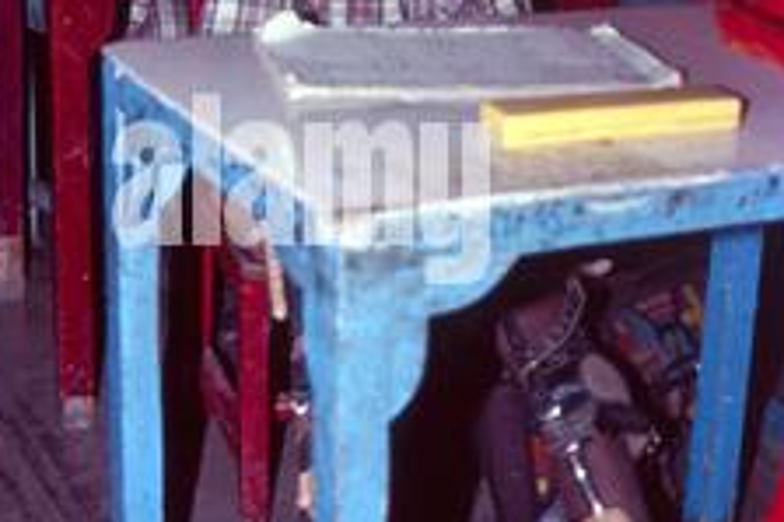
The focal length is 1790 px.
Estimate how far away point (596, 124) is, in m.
1.643
